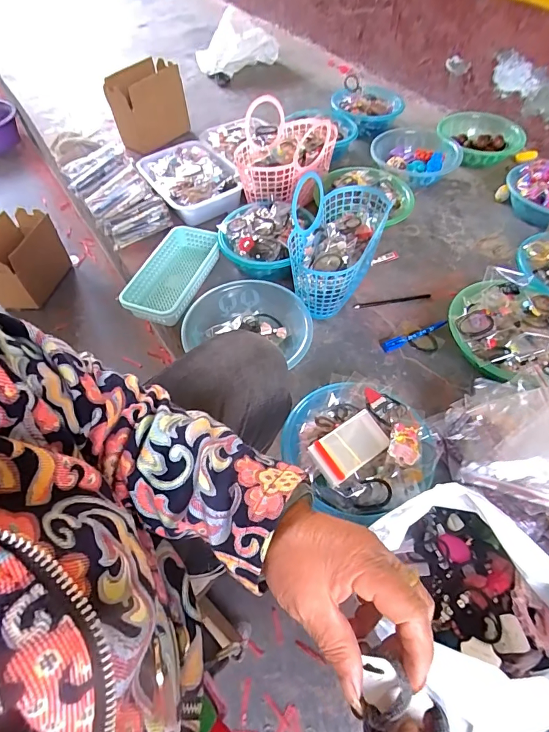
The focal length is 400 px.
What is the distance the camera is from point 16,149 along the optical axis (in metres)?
1.655

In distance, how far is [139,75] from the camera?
1111 millimetres

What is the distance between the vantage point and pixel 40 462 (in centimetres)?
20.4

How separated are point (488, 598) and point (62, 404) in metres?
0.567

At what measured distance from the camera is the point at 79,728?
4.64 inches

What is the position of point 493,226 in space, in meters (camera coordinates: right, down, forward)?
(0.562, -0.358, 1.028)

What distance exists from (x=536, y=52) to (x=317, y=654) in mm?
1570

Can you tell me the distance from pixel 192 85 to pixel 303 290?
1274mm

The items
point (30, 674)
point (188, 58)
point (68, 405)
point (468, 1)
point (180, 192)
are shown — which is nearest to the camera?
point (30, 674)

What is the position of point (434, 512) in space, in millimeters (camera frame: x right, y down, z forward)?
(244, 223, 612)

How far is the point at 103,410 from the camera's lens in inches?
11.66

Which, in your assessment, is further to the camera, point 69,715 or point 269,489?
point 269,489

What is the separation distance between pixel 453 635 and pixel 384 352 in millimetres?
467

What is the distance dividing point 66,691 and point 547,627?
24.40 inches

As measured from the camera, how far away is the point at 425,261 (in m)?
0.959

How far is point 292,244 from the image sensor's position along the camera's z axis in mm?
777

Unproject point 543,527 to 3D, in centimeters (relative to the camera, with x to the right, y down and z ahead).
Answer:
(38.2, 22.9, 57.0)

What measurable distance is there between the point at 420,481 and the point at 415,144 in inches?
40.29

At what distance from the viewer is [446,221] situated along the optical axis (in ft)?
3.441

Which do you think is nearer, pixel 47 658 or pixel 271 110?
pixel 47 658

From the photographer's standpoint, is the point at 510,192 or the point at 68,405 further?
the point at 510,192

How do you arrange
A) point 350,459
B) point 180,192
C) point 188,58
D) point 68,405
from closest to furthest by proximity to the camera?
point 68,405 < point 350,459 < point 180,192 < point 188,58

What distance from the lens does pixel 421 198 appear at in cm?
110.6
